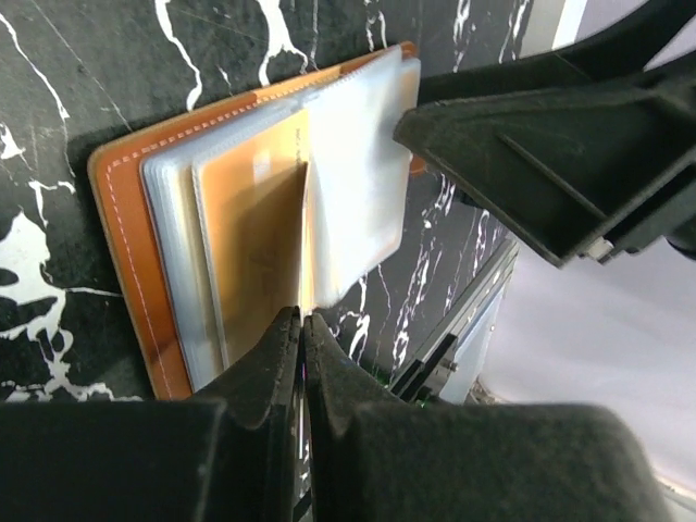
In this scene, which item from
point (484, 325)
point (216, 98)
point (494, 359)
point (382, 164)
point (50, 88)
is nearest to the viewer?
point (50, 88)

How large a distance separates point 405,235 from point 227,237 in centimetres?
17.8

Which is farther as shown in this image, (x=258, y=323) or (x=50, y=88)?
(x=258, y=323)

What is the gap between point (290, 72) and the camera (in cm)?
15.5

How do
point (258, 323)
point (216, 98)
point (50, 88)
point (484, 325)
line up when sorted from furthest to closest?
point (484, 325), point (258, 323), point (216, 98), point (50, 88)

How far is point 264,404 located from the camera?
76mm

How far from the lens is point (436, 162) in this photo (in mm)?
188

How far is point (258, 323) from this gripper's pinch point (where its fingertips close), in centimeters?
1.8

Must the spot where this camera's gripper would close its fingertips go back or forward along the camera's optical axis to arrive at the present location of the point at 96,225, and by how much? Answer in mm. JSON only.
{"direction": "back", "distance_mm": 36}

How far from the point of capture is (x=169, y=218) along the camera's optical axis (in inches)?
4.46

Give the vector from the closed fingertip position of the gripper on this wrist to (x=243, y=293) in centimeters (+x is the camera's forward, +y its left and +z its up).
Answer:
(-0.3, 1.8, 0.9)

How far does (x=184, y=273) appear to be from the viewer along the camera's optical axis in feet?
0.407

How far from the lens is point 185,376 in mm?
145

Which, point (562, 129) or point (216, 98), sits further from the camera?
point (562, 129)

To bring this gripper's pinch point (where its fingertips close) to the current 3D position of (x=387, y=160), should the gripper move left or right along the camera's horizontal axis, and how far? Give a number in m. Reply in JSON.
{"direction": "right", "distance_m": 0.032}

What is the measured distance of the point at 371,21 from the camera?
185 millimetres

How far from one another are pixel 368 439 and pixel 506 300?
0.678m

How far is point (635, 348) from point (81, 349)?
65.0 centimetres

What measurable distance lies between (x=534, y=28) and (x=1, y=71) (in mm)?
368

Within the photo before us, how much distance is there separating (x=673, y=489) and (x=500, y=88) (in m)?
0.703

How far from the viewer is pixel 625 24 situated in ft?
0.664

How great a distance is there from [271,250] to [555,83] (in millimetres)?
149

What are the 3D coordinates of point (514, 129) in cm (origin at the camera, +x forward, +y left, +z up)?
(17.2, -5.9, 4.6)

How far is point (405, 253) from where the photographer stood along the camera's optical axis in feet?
1.006

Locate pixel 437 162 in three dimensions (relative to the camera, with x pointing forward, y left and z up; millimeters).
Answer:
(187, -35, 38)

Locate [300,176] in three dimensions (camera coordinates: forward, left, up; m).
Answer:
(0.152, 0.016, 0.027)

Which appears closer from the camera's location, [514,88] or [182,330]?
[182,330]
